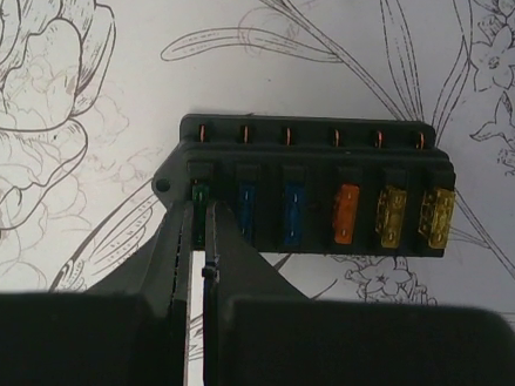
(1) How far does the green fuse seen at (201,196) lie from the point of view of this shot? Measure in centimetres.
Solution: 14.7
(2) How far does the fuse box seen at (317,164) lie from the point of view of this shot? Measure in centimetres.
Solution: 15.2
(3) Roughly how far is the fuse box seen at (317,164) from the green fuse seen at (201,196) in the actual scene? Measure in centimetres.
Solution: 4.0
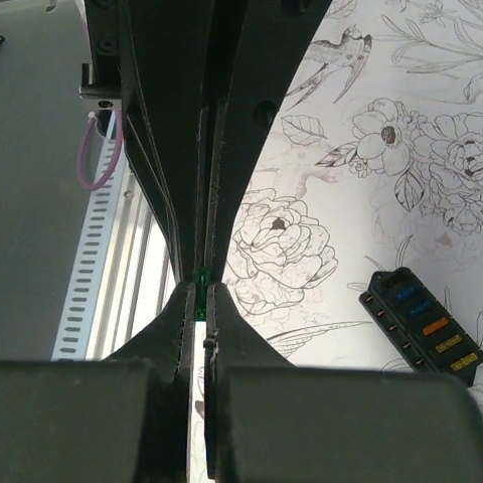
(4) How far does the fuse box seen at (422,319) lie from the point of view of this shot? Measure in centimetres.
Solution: 31.3
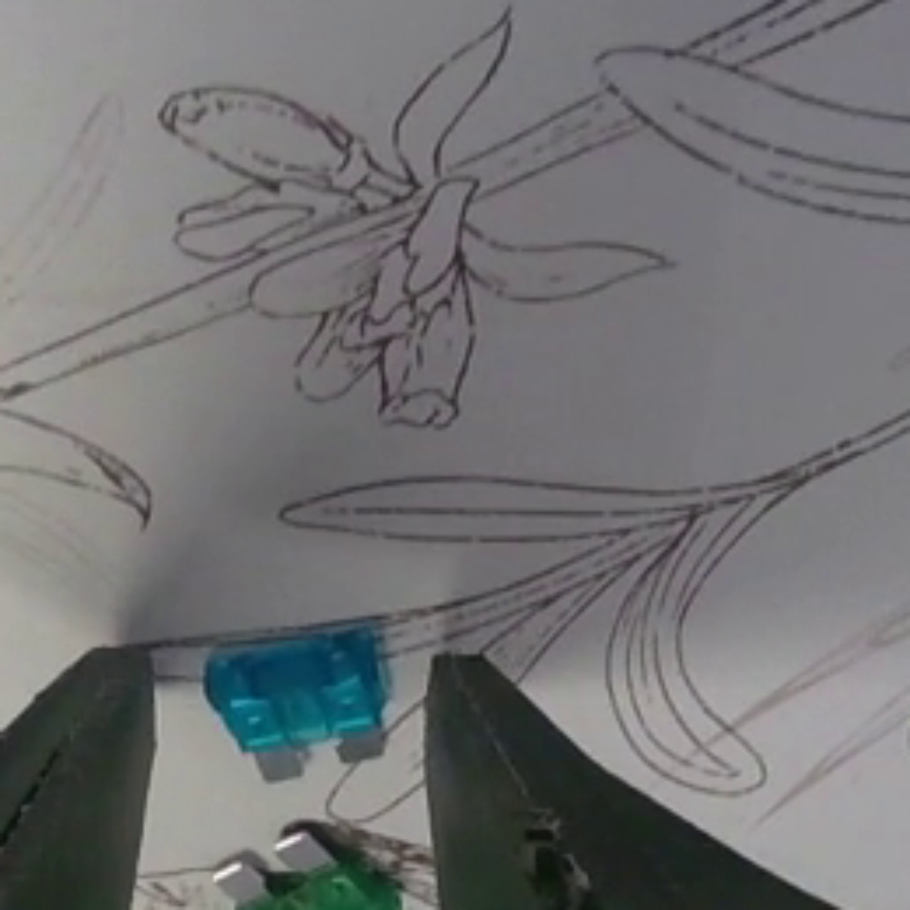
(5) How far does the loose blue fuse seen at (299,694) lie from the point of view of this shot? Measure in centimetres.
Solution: 15.2
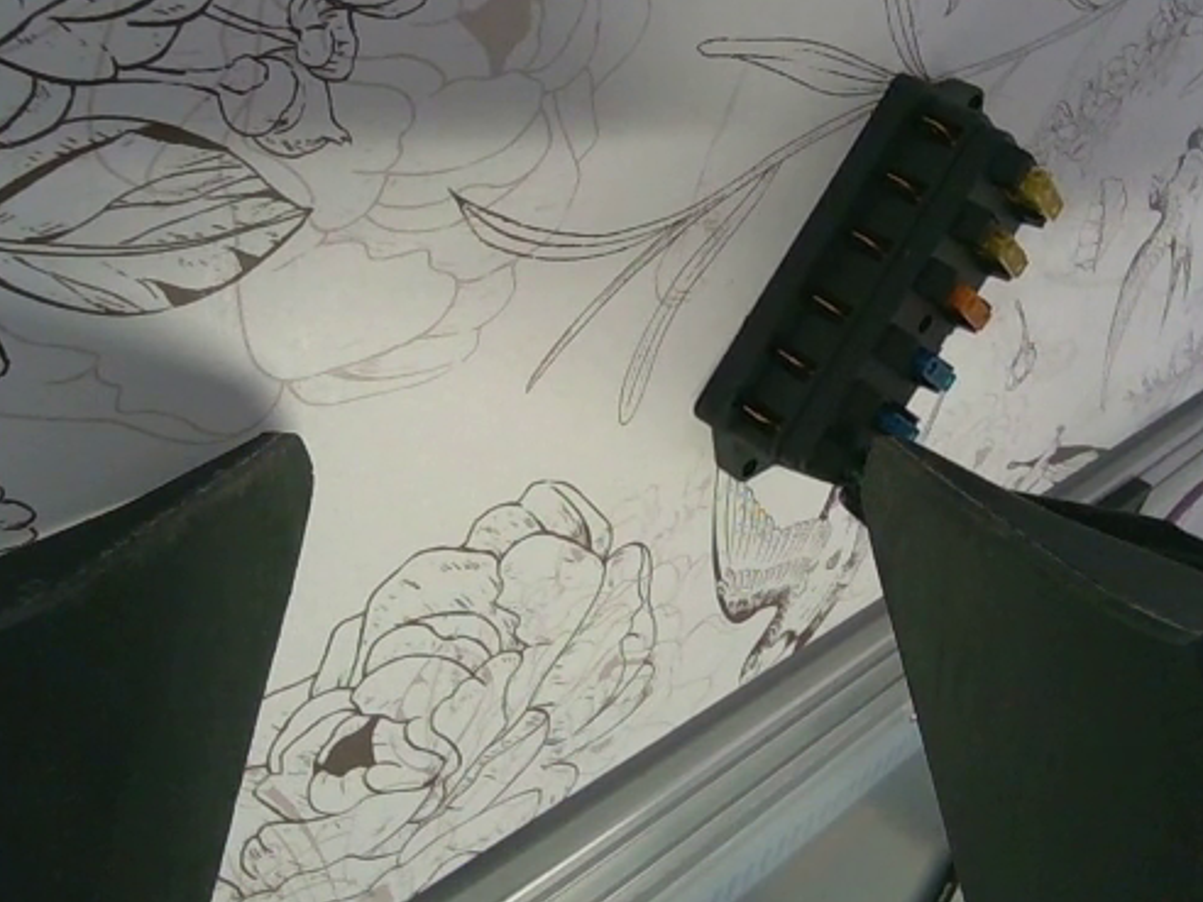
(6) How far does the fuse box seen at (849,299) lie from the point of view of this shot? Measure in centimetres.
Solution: 21.9
